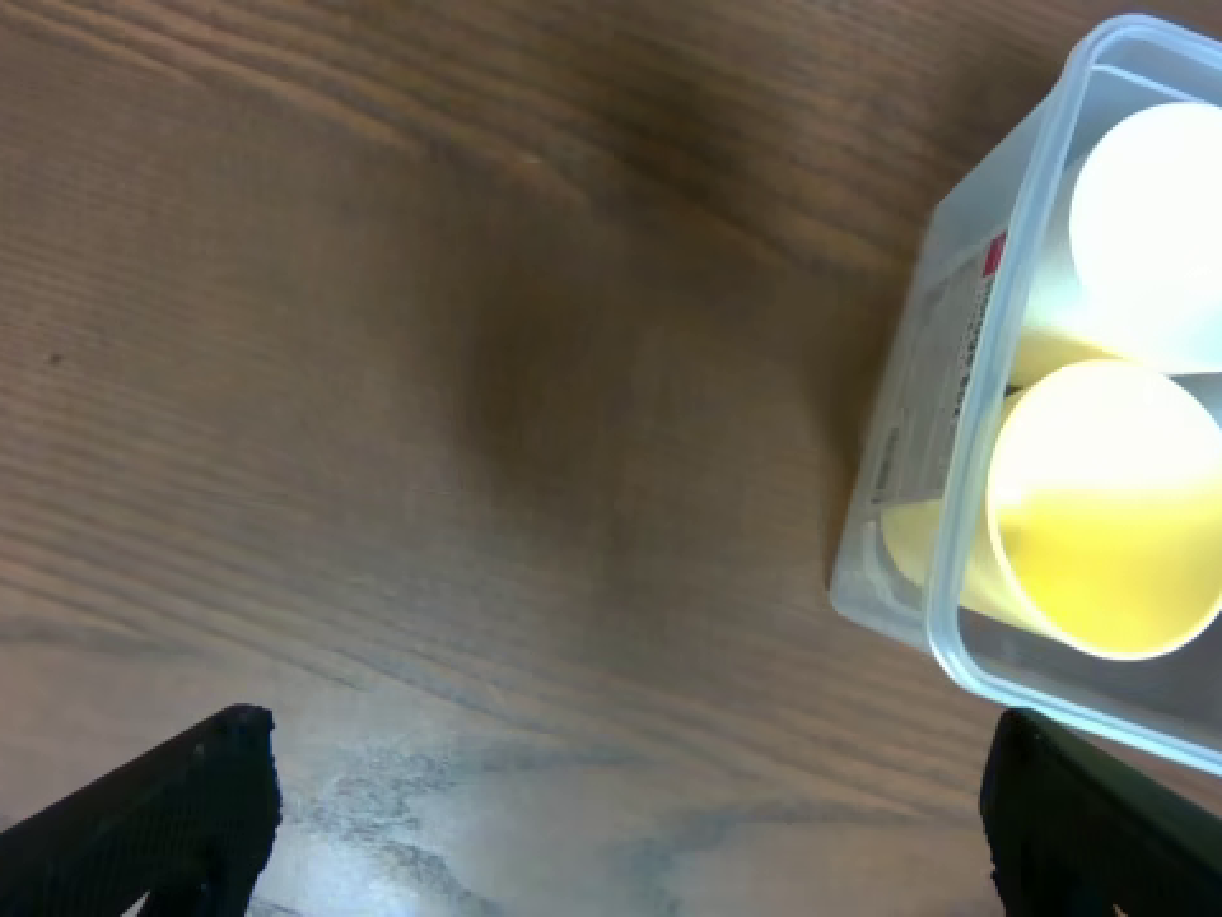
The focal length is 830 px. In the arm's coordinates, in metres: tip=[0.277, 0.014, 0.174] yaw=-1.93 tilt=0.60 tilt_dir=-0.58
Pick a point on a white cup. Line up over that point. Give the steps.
White cup: pixel (1177, 278)
Going straight down, the gripper lands at: (533, 626)
Gap right in the picture ≈ 0.171 m
Gap up in the picture ≈ 0.100 m
Picture right, in the arm's axes = (cos(yaw), sin(yaw)) = (cos(-1.93), sin(-1.93)) = (-0.352, -0.936)
Picture up, in the arm's axes = (-sin(yaw), cos(yaw)) = (0.936, -0.352)
Move = gap right × picture right + gap up × picture up = 0.171 × (-0.352, -0.936) + 0.100 × (0.936, -0.352) = (0.033, -0.195) m
New position = tip + move = (0.277, 0.014) + (0.033, -0.195) = (0.310, -0.181) m
Length of the move = √(0.033² + (-0.195)²) = 0.198 m
Lined up before moving (within 0.02 m)? 0.198 ≥ 0.02, so no
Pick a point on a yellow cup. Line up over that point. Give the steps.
Yellow cup: pixel (1108, 548)
Going straight down, the gripper lands at: (533, 626)
Gap right in the picture ≈ 0.174 m
Gap up in the picture ≈ 0.027 m
Picture right, in the arm's axes = (cos(yaw), sin(yaw)) = (cos(-1.93), sin(-1.93)) = (-0.352, -0.936)
Picture up, in the arm's axes = (-sin(yaw), cos(yaw)) = (0.936, -0.352)
Move = gap right × picture right + gap up × picture up = 0.174 × (-0.352, -0.936) + 0.027 × (0.936, -0.352) = (-0.036, -0.172) m
New position = tip + move = (0.277, 0.014) + (-0.036, -0.172) = (0.241, -0.158) m
Length of the move = √((-0.036)² + (-0.172)²) = 0.176 m
Lined up before moving (within 0.02 m)? 0.176 ≥ 0.02, so no
